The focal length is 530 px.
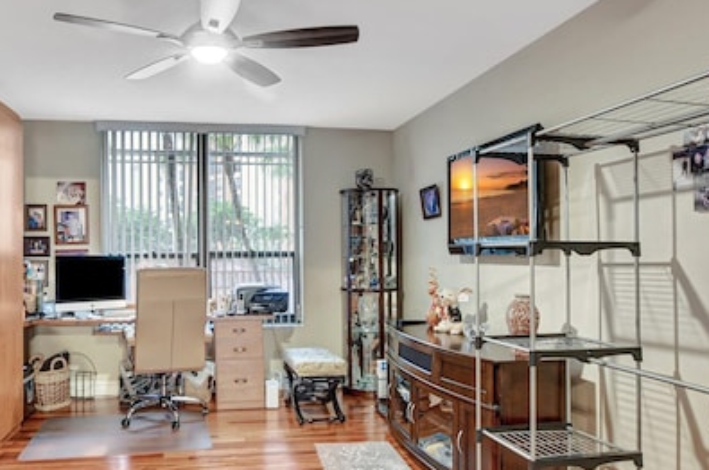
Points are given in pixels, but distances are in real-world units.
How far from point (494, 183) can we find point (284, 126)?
7.46 ft

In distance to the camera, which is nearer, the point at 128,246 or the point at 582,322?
the point at 582,322

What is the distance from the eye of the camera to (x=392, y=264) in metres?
5.01

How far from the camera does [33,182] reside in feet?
14.8

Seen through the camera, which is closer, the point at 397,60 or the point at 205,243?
the point at 397,60

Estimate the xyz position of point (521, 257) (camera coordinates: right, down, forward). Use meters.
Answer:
(0.98, 0.14, 3.41)

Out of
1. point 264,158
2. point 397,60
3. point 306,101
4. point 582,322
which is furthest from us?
point 264,158

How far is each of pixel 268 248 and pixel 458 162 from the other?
205cm

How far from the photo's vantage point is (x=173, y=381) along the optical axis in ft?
14.9

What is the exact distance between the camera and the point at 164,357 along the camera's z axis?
151 inches

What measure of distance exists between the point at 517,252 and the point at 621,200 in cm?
63

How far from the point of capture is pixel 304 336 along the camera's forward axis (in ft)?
17.0

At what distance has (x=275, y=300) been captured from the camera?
4.72 m

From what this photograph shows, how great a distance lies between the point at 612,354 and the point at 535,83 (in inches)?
66.0

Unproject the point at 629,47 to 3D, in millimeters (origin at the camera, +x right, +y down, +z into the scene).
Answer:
(1206, -837, 2673)

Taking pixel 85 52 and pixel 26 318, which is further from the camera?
pixel 26 318

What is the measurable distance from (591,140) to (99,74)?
117 inches

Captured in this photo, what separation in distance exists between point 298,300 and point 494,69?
2691mm

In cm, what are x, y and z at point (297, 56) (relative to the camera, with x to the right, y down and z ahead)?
(-37, -111, 335)

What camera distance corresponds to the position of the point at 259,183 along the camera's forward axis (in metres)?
5.13

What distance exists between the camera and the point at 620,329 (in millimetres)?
2712

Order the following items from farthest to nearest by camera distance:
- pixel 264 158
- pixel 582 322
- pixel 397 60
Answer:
pixel 264 158 → pixel 397 60 → pixel 582 322

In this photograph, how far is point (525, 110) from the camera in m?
3.40
